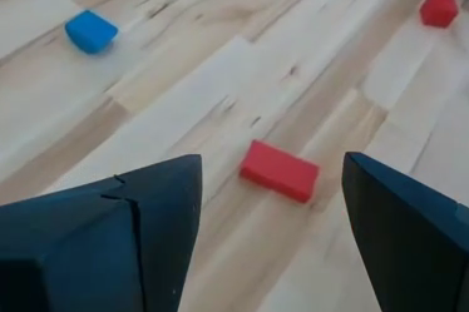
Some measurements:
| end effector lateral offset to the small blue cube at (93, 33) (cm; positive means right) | -14.4 |
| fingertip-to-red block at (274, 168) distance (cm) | 23.0 |
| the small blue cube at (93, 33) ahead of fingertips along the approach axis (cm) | 28.4 |
